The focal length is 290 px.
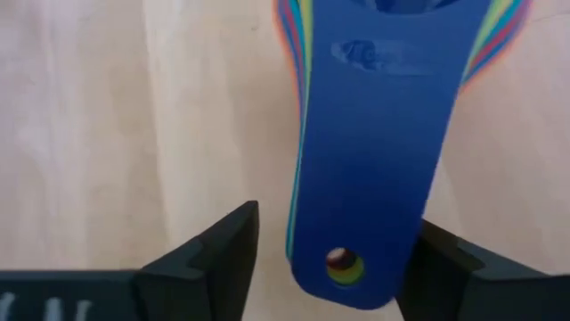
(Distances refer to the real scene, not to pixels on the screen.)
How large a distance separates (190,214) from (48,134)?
0.108 meters

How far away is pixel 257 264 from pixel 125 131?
4.24 inches

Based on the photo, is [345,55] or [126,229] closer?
[345,55]

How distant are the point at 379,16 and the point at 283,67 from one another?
0.105 m

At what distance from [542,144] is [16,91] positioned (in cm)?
30.0

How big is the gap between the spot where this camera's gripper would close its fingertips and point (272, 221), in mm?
39

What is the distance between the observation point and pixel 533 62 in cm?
13.9

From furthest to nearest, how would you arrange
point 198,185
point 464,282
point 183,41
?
1. point 183,41
2. point 198,185
3. point 464,282

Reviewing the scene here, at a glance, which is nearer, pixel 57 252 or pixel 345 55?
pixel 345 55

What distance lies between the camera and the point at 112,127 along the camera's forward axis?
0.169 m

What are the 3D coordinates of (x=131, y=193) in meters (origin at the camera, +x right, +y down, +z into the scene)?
(-0.085, 0.017, 0.158)

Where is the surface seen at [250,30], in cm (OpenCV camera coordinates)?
(-2.0, -7.7, 16.8)

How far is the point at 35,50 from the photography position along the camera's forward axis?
19.0 cm

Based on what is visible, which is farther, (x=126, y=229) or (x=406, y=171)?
(x=126, y=229)

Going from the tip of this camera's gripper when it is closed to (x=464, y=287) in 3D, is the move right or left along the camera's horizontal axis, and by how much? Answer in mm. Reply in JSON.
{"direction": "right", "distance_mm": 26}

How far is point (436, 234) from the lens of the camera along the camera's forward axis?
76mm

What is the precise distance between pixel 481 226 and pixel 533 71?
0.262 ft

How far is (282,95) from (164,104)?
6.9 cm

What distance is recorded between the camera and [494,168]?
0.132 metres

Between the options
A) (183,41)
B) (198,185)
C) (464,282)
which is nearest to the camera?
(464,282)

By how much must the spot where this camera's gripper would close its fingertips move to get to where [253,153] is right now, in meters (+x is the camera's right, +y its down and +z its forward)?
(-0.027, -0.024, 0.043)

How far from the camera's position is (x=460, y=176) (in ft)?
0.440

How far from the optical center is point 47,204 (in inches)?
6.50

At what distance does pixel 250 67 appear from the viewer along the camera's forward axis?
16.3cm

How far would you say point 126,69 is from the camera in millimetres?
176

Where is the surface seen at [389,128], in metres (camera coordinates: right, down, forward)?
(0.024, -0.008, 0.066)

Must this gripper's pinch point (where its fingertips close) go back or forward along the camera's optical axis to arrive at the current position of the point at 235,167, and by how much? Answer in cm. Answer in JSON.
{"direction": "forward", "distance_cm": 4.3}
